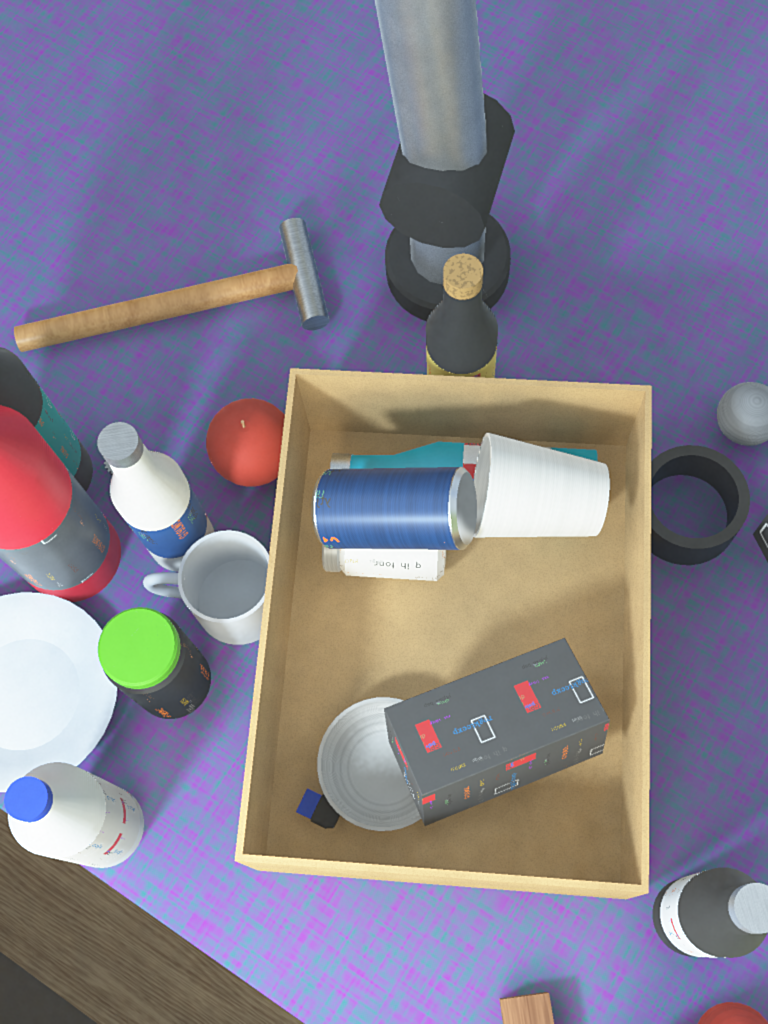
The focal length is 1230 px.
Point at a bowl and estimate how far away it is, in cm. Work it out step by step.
Location: (365, 769)
Edge pixels: (355, 704), (374, 829)
Apparent size = sqrt((374 - 355)^2 + (829 - 704)^2) = 126 px
Real size ≈ 10.2 cm
Distance from the camera = focal length * real size / apparent size = 1230 * 10.2 / 126 = 99.6 cm
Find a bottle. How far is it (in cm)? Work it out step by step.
Location: (462, 324)
Edge pixels: (429, 316), (494, 316)
Apparent size = 494 - 429 = 65 px
Real size ≈ 5.3 cm
Distance from the camera = focal length * real size / apparent size = 1230 * 5.3 / 65 = 100.3 cm
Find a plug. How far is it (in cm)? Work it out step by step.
Location: (318, 809)
Edge pixels: (301, 800), (338, 818)
Apparent size = sqrt((338 - 301)^2 + (818 - 800)^2) = 41 px
Real size ≈ 3.4 cm
Distance from the camera = focal length * real size / apparent size = 1230 * 3.4 / 41 = 102.0 cm
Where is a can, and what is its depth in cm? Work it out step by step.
Location: (395, 508)
Edge pixels: (311, 508), (476, 508)
Apparent size = 476 - 311 = 165 px
Real size ≈ 13.2 cm
Distance from the camera = focal length * real size / apparent size = 1230 * 13.2 / 165 = 98.4 cm
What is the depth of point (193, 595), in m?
1.07
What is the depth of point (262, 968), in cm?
99.0
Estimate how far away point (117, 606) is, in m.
1.10
